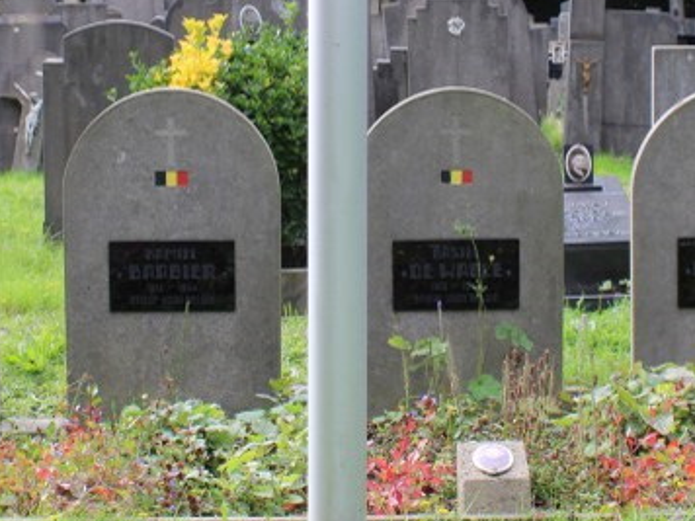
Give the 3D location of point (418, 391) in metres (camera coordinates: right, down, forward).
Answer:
(0.27, 0.49, 6.61)

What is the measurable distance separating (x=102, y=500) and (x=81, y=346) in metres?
1.32

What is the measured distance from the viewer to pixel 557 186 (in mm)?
6550

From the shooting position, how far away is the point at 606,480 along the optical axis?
546cm

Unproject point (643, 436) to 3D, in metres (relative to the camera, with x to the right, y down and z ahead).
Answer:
(0.96, 0.57, 5.71)

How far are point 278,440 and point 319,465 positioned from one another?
4.59 feet

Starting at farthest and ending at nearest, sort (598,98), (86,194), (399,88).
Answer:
(598,98) → (399,88) → (86,194)

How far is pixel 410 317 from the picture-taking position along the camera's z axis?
21.7ft

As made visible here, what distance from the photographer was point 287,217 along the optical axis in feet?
33.7

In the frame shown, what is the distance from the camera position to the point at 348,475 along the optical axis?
14.5ft

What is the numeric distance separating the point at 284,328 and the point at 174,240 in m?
2.36

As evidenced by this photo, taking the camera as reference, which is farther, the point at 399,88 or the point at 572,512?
the point at 399,88

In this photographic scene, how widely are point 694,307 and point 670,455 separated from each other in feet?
4.35

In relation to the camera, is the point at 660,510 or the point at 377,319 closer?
the point at 660,510

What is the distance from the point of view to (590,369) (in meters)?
6.97

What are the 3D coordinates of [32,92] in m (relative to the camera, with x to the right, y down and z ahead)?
(-2.95, -1.57, 16.23)

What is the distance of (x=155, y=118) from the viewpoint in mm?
6355

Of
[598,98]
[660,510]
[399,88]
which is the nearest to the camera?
[660,510]

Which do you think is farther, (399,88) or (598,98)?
(598,98)

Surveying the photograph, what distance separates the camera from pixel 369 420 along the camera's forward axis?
6412 mm

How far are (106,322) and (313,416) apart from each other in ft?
7.49

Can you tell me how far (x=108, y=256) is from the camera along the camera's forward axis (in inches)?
255

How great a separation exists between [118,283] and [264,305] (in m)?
0.55
